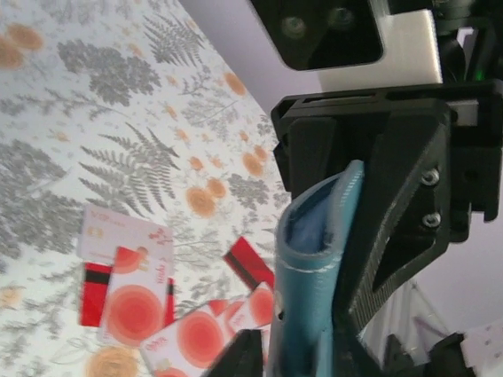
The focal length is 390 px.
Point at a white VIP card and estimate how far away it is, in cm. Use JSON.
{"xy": [113, 230], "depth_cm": 34.9}
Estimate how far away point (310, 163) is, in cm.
14.8
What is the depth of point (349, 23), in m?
0.135
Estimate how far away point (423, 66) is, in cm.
15.3
